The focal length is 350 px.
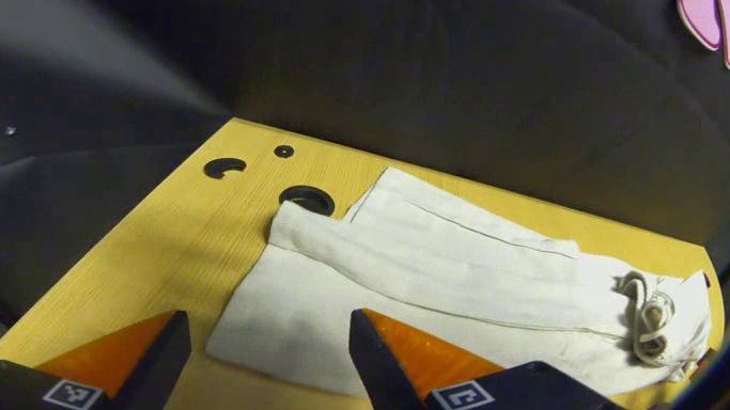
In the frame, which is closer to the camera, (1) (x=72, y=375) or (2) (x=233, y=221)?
(1) (x=72, y=375)

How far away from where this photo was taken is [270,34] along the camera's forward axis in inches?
11.61

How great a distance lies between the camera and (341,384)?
0.20 metres

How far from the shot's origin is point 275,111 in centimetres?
39.2

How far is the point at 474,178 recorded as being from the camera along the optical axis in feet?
1.49

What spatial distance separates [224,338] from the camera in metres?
0.20

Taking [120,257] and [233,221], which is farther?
[233,221]

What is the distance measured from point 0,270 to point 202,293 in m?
0.45

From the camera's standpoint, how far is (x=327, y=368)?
0.20 m

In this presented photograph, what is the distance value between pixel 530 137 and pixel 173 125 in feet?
1.48

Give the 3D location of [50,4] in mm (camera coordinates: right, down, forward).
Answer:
(-342, -256, 196)

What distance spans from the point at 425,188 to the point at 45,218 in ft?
1.75

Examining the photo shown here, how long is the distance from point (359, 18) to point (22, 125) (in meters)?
0.44

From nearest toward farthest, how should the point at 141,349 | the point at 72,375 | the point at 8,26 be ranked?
1. the point at 72,375
2. the point at 141,349
3. the point at 8,26

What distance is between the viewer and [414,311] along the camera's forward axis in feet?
0.86

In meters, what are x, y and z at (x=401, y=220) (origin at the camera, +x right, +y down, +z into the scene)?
(0.038, 0.018, 0.350)

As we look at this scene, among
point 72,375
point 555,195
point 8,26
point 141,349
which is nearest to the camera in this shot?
point 72,375

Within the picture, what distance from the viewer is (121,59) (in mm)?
288

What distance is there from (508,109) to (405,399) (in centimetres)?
34.6

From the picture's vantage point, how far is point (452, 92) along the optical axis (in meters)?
0.34

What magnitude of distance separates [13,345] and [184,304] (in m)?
0.14

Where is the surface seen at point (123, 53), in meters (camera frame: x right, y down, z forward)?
(-0.272, -0.198, 0.286)

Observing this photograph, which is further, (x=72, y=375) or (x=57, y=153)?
(x=57, y=153)
